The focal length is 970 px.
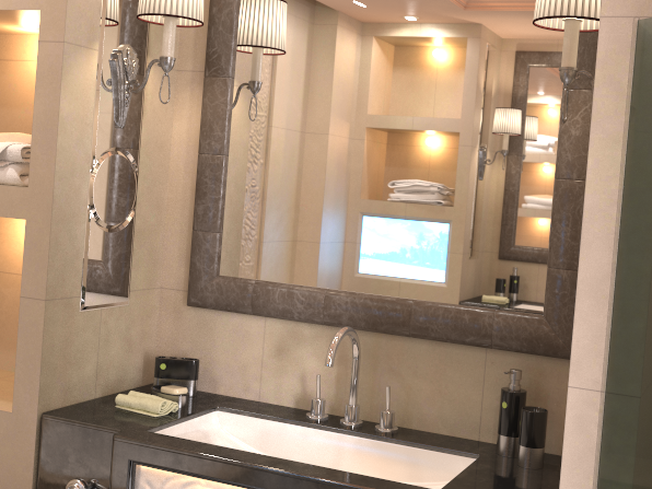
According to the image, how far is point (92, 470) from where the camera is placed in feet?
7.83

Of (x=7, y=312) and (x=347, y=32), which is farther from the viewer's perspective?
(x=7, y=312)

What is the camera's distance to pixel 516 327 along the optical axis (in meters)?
2.41

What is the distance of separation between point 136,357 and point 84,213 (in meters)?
0.49

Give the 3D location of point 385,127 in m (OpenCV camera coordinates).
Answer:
(0.16, -0.31, 2.56)

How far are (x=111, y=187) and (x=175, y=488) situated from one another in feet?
2.72

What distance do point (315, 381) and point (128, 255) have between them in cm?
62

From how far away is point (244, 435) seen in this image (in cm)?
262

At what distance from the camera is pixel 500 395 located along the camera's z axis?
2466 millimetres

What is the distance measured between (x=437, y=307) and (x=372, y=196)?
34 cm

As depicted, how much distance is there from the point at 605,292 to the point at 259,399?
135cm

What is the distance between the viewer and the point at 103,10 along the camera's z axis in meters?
2.51

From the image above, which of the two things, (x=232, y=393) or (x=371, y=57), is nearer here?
(x=371, y=57)

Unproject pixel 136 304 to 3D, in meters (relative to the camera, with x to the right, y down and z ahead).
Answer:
(-0.54, 0.17, 2.78)

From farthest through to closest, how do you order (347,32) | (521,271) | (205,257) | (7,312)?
(7,312) > (205,257) > (347,32) > (521,271)

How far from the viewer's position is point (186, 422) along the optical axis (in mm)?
2524

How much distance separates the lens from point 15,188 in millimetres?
2466

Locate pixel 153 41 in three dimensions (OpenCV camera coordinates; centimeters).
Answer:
(-48, -57, 273)

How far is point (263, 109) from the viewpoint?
2.71 m

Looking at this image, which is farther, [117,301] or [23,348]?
[117,301]

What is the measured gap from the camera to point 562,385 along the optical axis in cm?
240

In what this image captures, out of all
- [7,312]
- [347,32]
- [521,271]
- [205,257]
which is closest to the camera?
[521,271]

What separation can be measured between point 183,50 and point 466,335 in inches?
46.2
